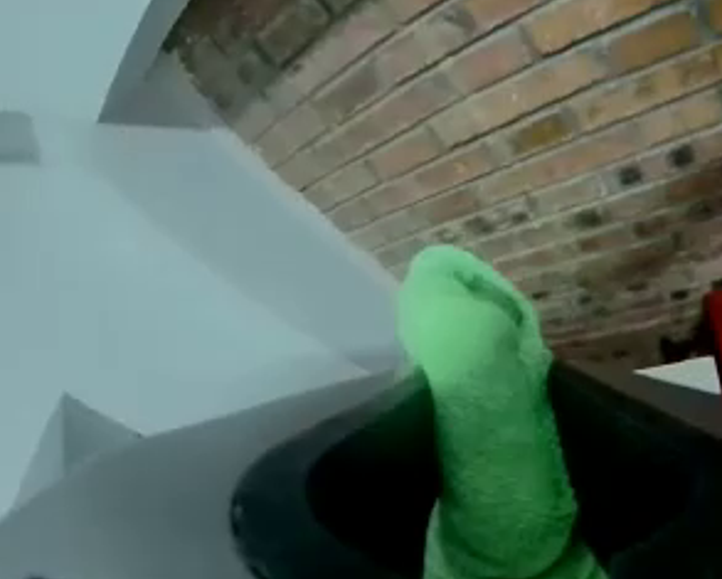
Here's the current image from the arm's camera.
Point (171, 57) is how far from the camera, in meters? ~0.53 meters
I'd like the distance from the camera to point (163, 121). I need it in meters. ~0.55 meters
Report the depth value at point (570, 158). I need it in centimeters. ~42 centimeters
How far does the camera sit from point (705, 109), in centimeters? ~28 centimeters
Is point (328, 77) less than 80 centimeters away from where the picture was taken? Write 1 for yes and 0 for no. 1
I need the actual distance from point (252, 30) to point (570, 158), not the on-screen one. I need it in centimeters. ~47 centimeters
